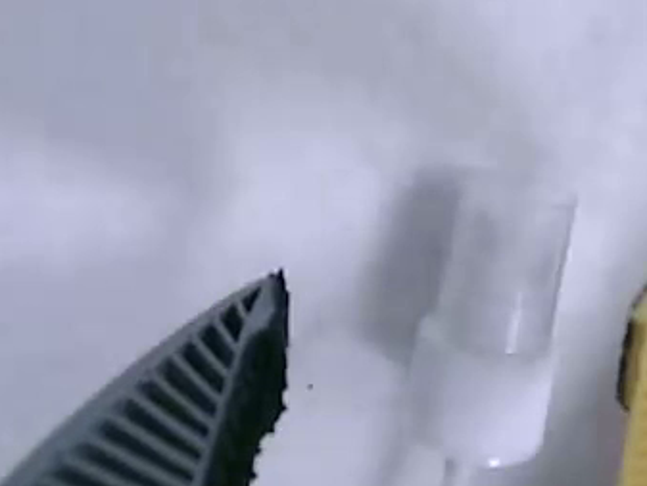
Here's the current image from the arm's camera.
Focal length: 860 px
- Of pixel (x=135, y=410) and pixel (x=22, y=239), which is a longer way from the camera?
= pixel (x=22, y=239)
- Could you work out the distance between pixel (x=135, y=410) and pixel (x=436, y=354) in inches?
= 2.3
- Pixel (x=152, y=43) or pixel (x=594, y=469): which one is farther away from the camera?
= pixel (x=594, y=469)
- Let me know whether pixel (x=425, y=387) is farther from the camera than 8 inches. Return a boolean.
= False
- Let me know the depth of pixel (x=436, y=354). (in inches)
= 5.8
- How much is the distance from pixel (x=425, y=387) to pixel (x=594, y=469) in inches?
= 1.5
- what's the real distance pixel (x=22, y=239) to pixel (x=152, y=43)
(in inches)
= 1.5
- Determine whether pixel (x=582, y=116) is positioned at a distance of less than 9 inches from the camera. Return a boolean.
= True
